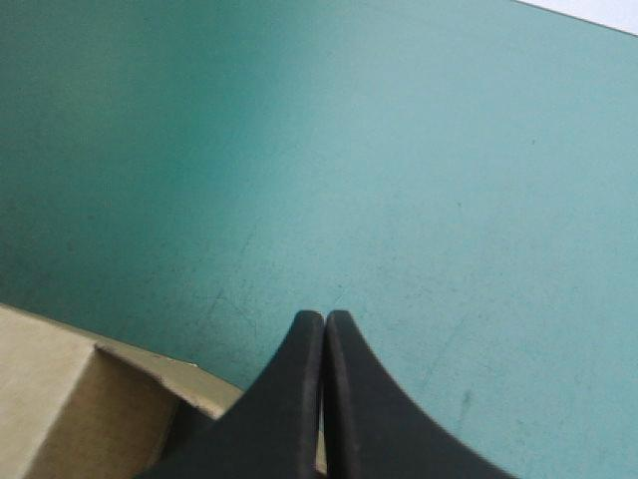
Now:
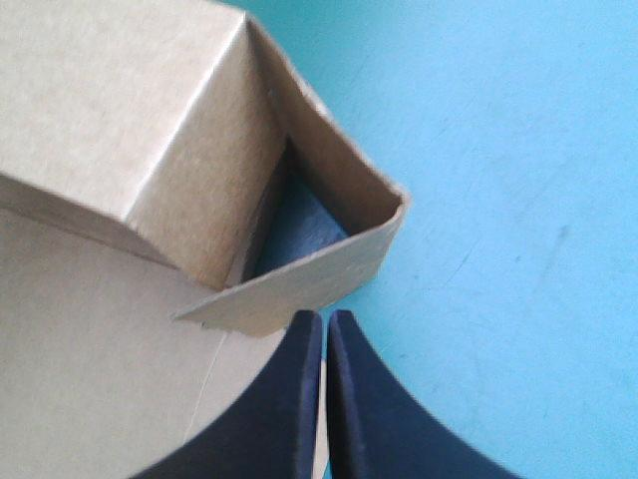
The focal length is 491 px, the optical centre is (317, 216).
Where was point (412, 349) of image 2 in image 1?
out of view
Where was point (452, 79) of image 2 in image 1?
[342, 244]
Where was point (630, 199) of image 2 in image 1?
[525, 355]
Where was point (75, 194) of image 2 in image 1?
out of view
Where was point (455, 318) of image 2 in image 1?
out of view
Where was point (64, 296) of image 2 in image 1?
out of view
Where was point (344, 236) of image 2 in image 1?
hidden
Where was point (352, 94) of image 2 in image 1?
[242, 267]
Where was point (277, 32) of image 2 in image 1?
[159, 207]
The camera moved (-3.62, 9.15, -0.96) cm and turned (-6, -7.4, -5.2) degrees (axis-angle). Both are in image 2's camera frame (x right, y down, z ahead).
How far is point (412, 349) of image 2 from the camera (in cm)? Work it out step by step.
Match in image 1: out of view, so can't triangulate
Depth by eye: about 34.8 cm
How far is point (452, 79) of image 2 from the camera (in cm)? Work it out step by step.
Match in image 1: (342, 244)
Lens distortion: small
Without the rotation = (342, 244) rotated by (6, 7.4, 5.2) degrees = (406, 198)
Disparity in y = 198 - 79 = 119 px
Pixels from centre = 198 - 216 = -18 px
Depth = (focal length * move down - pixels from centre * move ahead) / disparity = (491 * 9.15 - (-18) * (-0.96)) / 119 = (4492.65 - 17.28) / 119 = 4475.37 / 119 = 37.6 cm
